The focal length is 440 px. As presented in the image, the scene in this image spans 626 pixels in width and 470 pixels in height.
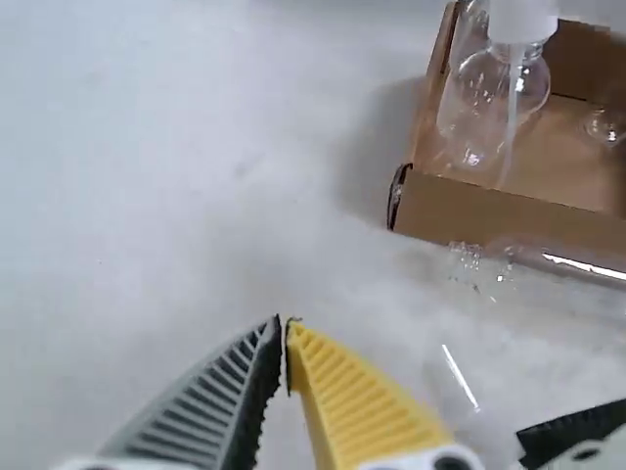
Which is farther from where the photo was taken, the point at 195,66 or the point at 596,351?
the point at 195,66

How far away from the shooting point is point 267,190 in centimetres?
30.7

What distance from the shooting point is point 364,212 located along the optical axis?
0.969ft

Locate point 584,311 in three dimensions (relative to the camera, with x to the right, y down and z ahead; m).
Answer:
(0.155, 0.043, 0.255)

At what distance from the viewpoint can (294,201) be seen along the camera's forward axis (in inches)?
11.85

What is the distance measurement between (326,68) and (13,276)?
278 mm

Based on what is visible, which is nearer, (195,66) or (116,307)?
(116,307)

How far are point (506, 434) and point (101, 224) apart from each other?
274 mm

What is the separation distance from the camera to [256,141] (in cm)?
33.1

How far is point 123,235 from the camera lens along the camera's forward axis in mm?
293

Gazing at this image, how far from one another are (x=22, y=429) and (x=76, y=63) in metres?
0.317

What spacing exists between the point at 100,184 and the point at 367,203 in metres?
0.191

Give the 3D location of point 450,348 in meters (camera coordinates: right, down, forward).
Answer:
(0.076, 0.062, 0.248)

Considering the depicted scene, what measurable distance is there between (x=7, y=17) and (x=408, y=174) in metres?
0.462

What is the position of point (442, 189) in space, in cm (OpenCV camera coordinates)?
(7.2, -2.7, 24.8)

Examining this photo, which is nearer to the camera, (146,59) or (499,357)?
(499,357)

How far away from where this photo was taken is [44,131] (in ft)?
1.153

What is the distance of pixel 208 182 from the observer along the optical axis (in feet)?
1.022

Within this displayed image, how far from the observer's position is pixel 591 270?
0.266m

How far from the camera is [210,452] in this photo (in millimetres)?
81

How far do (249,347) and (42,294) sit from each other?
8.55 inches
